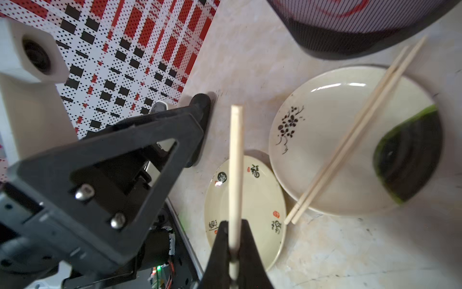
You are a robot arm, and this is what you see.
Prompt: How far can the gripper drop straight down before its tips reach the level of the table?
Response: 13.0 centimetres.

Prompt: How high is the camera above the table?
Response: 21.0 centimetres.

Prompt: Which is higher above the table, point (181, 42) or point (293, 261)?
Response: Point (181, 42).

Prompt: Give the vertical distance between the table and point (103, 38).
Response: 20.8 centimetres.

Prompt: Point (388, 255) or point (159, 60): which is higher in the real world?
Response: Point (159, 60).

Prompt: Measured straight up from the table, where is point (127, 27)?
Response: 17.4 centimetres.

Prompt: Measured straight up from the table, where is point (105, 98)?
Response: 16.4 centimetres.

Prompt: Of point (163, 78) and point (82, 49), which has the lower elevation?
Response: Point (163, 78).

